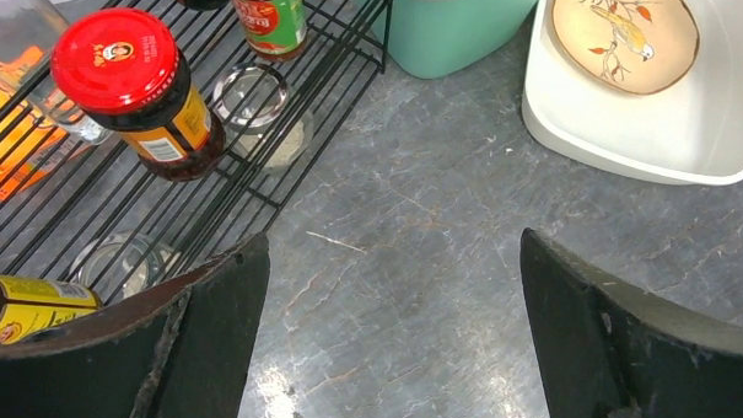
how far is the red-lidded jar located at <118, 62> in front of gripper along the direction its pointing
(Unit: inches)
6
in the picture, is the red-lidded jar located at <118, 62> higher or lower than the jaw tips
higher
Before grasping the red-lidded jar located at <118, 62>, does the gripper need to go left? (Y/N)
Y
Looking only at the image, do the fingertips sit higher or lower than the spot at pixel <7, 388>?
higher
